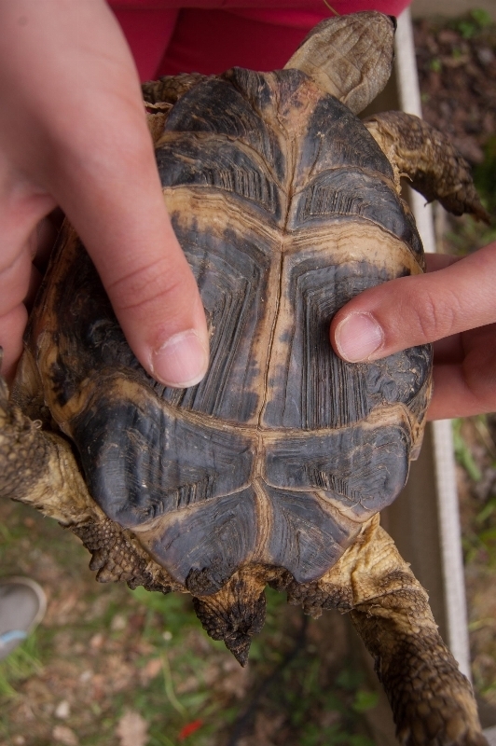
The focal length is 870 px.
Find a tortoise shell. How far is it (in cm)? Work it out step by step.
Location: (267, 331)
Opposite edges: (211, 592), (290, 61)
Span in pixels = √((290 − 211)² + (592 − 61)²) = 537 px
True span ≈ 15.5 cm
Distance from the camera = focal length × true span ÷ span in pixels = 870 × 15.5 ÷ 537 = 25.1 cm
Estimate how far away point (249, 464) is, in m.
0.249
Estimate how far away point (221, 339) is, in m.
0.246
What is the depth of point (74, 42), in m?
0.198
